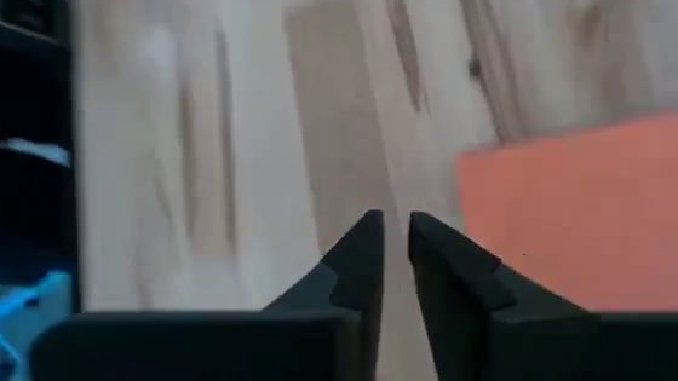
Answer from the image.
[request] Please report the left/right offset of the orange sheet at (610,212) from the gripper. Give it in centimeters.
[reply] right by 8.4
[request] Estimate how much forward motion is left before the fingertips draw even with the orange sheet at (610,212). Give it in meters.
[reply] 0.040
